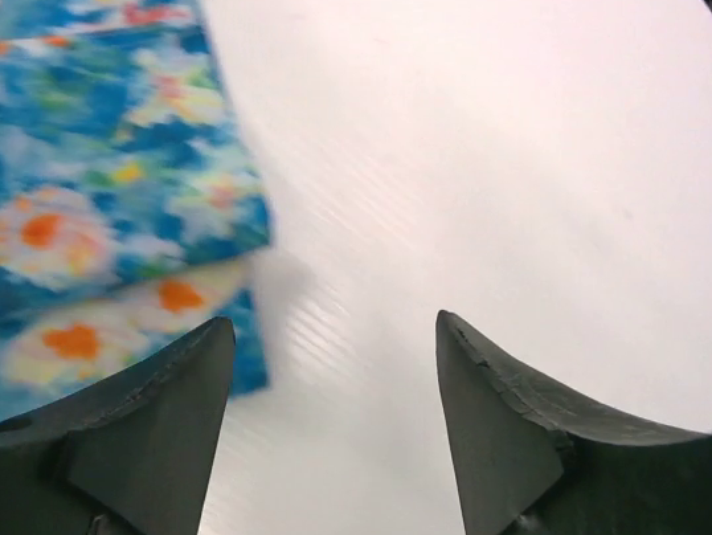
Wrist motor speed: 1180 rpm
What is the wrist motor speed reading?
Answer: 1180 rpm
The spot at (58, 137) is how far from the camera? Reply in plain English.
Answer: Maybe 18.1cm.
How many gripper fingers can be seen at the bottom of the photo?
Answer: There are two gripper fingers in view.
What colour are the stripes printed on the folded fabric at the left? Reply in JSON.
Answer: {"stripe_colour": null, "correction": "The fabric at the left has a floral print, not printed stripes."}
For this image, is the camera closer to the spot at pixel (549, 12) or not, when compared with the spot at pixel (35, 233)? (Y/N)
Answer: N.
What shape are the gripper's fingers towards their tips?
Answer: They narrow to a point, like curved wedges.
